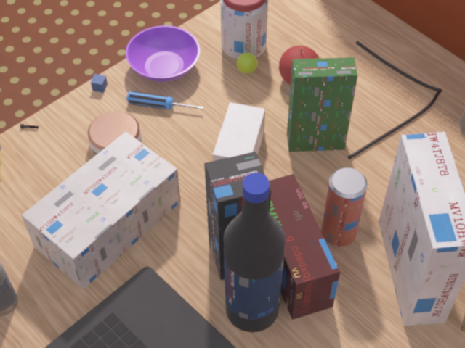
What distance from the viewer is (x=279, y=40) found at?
4.719 ft

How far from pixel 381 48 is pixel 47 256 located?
2.297 feet

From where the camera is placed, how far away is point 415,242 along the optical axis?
1000 mm

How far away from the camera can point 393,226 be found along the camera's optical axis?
1109 mm

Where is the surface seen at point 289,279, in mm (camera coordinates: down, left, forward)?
(142, -76, 1049)

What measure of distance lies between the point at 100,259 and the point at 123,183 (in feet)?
0.376

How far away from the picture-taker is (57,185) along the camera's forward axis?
124.4cm

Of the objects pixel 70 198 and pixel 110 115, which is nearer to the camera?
pixel 70 198

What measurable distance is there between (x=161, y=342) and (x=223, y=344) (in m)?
0.084

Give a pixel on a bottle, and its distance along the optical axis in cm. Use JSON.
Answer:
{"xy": [253, 259], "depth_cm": 93.8}

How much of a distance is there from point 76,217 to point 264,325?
11.91 inches

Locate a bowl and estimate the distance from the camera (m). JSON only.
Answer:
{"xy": [163, 53], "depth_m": 1.414}

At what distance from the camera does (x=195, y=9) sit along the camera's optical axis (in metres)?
2.382

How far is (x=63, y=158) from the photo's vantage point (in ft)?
4.188

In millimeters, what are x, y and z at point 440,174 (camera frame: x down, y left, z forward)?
(0, -264, 992)

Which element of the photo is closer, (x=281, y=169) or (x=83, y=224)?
(x=83, y=224)

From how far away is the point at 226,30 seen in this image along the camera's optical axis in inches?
53.67

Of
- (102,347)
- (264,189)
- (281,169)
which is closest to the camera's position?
(264,189)

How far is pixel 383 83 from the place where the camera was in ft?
4.504
